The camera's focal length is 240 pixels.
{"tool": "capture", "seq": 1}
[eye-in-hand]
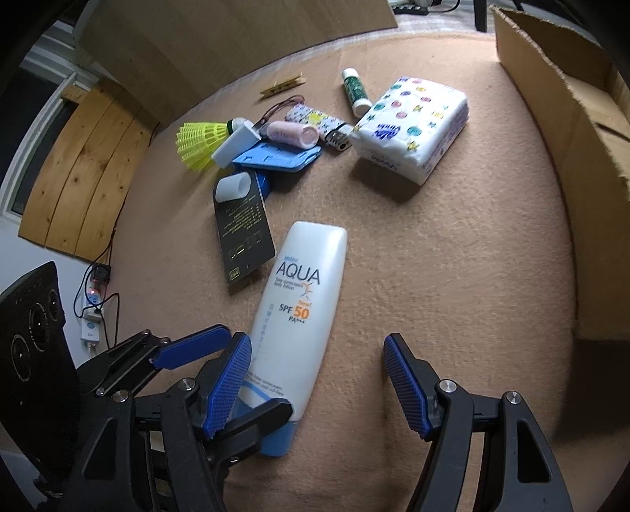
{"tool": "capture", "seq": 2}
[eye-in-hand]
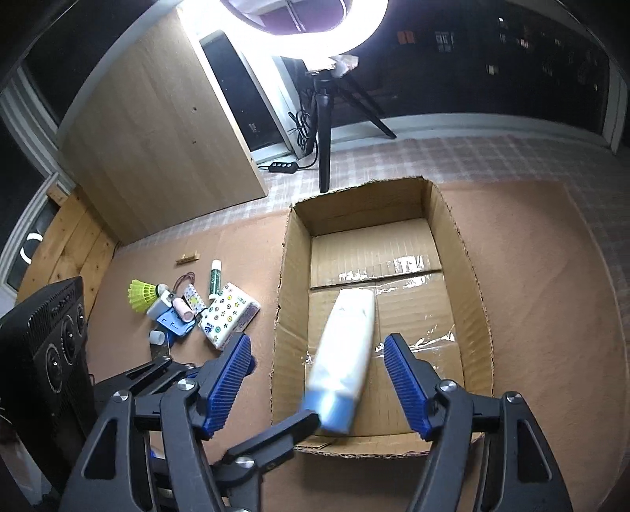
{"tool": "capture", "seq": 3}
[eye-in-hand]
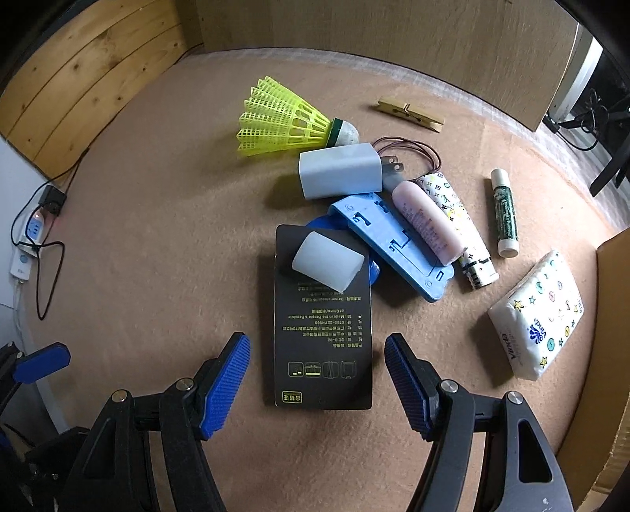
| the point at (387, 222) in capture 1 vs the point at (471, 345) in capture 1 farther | The point at (387, 222) in capture 1. |
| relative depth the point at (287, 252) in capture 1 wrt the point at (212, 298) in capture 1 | -5.3 cm. |
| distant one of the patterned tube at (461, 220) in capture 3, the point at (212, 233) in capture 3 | The point at (212, 233) in capture 3. |
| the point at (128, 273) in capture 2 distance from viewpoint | 49.8 cm. |
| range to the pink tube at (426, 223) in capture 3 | 12.2 cm. |
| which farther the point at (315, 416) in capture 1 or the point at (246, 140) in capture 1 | The point at (246, 140) in capture 1. |
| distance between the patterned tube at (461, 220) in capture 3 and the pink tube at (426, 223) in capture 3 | 3.2 cm. |
